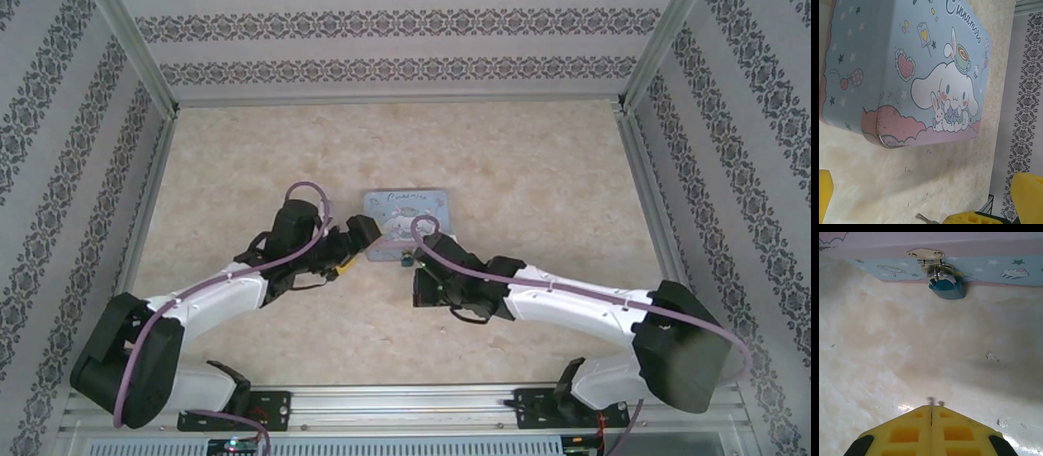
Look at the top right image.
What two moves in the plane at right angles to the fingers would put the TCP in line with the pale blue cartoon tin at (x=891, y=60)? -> 0.7 in to the left and 2.1 in up
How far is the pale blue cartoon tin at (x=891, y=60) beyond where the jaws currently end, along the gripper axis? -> about 1.3 in
